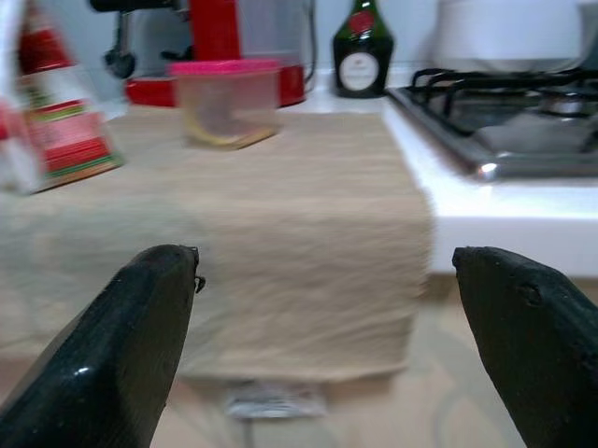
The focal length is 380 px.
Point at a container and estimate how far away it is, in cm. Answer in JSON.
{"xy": [227, 97], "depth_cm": 28.6}
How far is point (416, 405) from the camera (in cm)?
25.8
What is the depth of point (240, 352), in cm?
21.9
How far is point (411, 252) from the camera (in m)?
0.19
